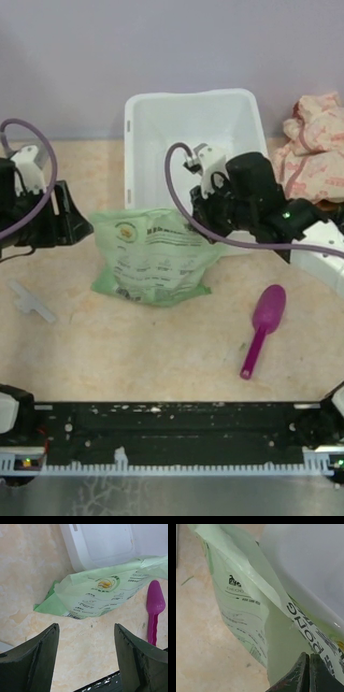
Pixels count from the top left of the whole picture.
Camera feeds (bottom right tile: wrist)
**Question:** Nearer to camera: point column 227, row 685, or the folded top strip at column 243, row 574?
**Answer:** Of the two, point column 227, row 685 and the folded top strip at column 243, row 574, the one nearest the camera is the folded top strip at column 243, row 574.

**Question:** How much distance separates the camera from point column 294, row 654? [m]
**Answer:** The camera sees point column 294, row 654 at a depth of 0.147 meters.

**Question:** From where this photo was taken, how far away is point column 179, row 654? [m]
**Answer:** Along the camera's viewing axis, point column 179, row 654 is 0.430 meters out.

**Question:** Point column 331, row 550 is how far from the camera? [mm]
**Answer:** Point column 331, row 550 has a depth from the camera of 323 millimeters.

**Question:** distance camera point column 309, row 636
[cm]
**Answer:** Seen from the camera, point column 309, row 636 lies at a depth of 15.4 centimeters.

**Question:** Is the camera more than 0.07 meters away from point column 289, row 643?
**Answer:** Yep

